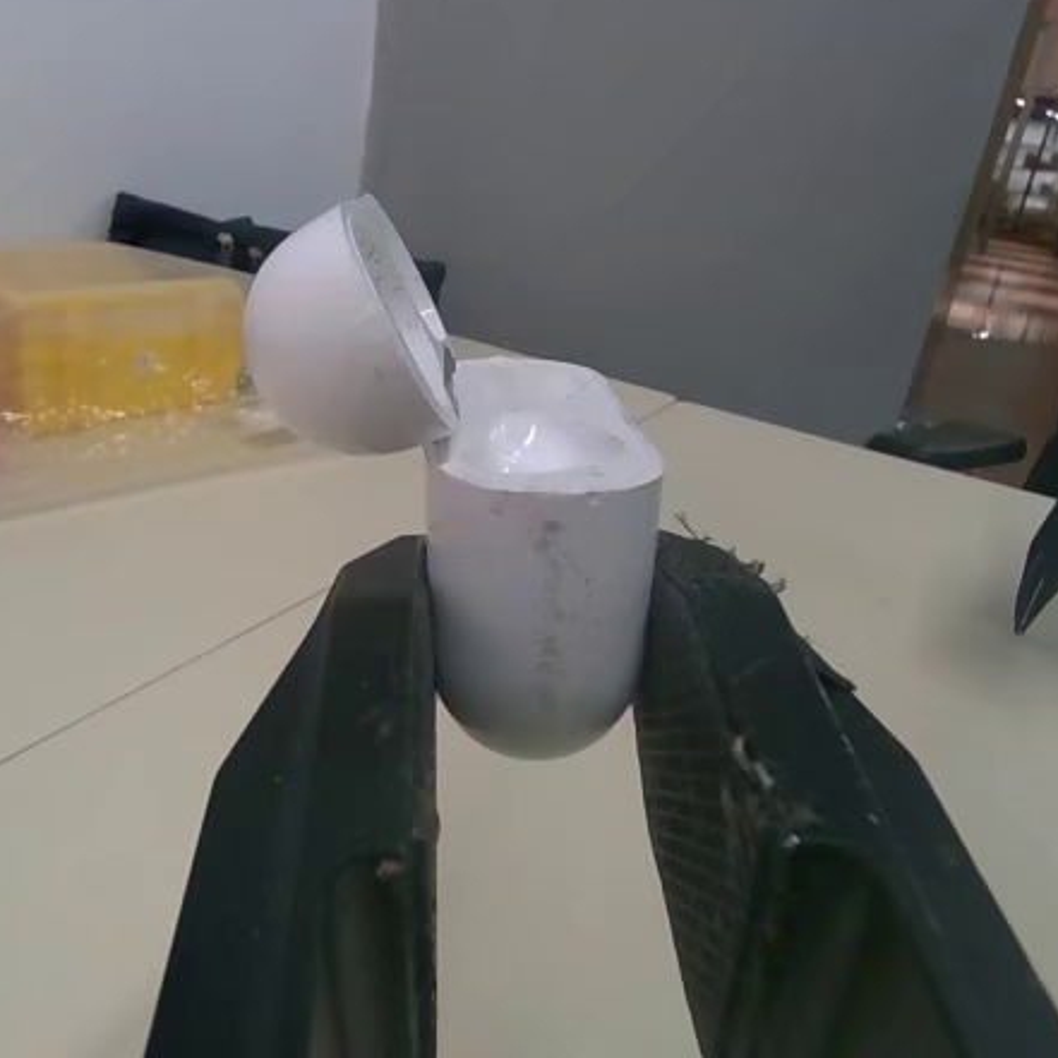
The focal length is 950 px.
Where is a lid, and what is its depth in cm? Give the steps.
Location: (351, 363)
Opposite edges: (291, 238), (397, 450)
Size in pixels = √((397 − 291)² + (450 − 238)²) = 237 px
Physical size ≈ 2.0 cm
Distance from the camera = focal length × physical size / size in pixels = 950 × 2.0 / 237 = 8.0 cm
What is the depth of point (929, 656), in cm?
38.6
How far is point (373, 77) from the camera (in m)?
0.969
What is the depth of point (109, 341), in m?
0.491
